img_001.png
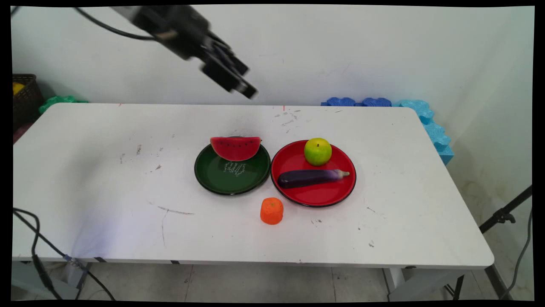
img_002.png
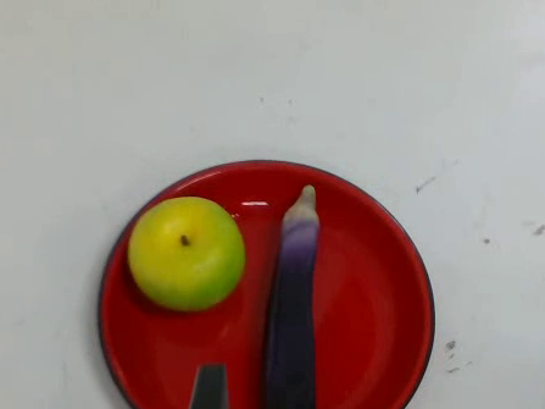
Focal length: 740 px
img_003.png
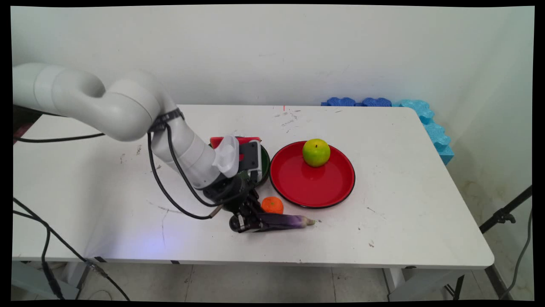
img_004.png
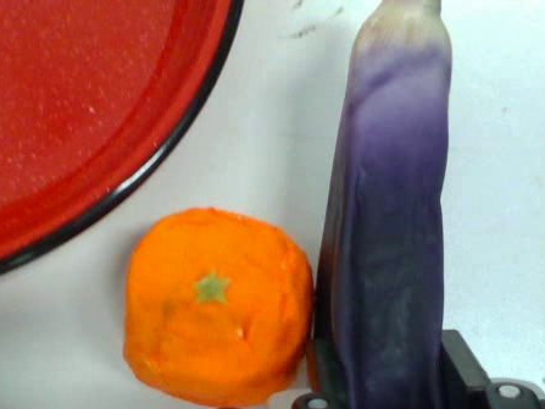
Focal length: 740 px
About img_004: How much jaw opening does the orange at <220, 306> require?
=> 5.1 cm.
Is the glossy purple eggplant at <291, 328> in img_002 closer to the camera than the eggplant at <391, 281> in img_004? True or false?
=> False.
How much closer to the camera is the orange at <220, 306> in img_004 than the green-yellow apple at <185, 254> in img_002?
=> 31.1 cm.
